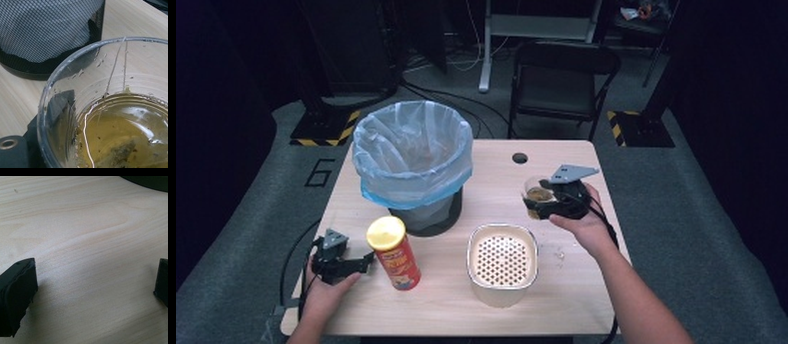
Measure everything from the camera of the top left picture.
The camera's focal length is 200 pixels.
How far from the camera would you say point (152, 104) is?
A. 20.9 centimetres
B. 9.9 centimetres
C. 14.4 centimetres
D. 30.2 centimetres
C
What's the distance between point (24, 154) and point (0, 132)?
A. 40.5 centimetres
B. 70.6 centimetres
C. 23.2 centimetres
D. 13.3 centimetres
C
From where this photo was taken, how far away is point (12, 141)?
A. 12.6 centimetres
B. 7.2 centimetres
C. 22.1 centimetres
B
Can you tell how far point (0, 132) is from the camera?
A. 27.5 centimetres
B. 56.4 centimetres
A
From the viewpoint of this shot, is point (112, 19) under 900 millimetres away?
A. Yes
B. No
A
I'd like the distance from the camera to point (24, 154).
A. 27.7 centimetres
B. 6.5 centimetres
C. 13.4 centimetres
B
